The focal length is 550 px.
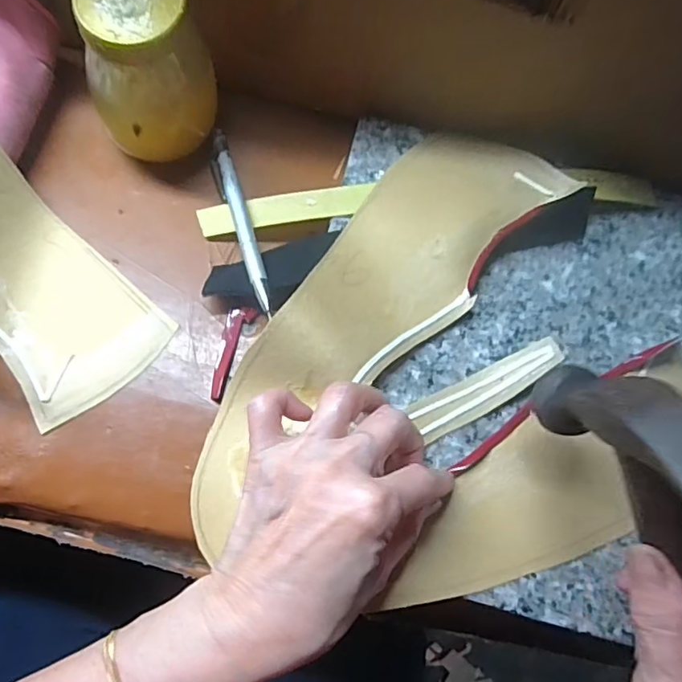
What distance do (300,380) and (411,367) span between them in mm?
64

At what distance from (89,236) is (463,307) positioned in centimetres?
22.8

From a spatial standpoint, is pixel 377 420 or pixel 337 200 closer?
pixel 377 420

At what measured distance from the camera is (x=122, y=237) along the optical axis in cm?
33.8

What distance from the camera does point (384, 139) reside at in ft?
1.187

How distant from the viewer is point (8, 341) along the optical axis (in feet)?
0.995

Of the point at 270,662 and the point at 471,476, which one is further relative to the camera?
the point at 471,476

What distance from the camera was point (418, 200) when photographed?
331 mm

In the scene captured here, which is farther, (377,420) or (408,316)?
(408,316)

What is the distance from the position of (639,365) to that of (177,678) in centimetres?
28.3

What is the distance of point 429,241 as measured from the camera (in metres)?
0.326

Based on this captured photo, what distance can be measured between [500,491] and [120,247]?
26.3cm

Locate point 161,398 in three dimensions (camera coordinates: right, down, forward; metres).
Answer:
(-0.105, 0.034, 0.306)

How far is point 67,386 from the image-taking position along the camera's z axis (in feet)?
0.987

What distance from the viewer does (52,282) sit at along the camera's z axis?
1.056 feet

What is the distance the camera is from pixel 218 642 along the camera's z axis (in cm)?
20.1

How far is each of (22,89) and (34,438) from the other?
0.205 meters

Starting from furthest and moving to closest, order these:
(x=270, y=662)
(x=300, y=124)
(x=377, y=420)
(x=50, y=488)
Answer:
(x=300, y=124), (x=50, y=488), (x=377, y=420), (x=270, y=662)

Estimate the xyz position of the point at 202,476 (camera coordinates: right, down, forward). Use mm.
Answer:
(-76, 74, 283)

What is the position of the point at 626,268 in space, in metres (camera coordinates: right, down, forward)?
(0.164, -0.039, 0.352)

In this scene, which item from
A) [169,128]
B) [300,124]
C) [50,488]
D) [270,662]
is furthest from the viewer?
[300,124]

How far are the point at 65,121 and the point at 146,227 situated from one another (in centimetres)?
9.1

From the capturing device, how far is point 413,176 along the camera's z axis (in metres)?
0.339
